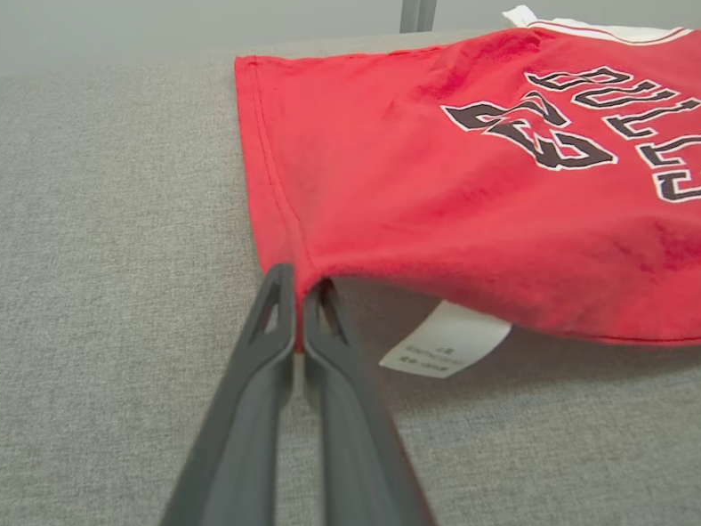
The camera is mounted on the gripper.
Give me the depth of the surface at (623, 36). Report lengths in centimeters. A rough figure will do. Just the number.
38
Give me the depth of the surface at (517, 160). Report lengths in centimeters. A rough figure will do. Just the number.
24
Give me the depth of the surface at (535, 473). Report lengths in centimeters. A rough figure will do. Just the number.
16
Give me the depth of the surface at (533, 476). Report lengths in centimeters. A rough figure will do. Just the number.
16
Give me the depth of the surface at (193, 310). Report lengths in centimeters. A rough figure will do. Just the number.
18
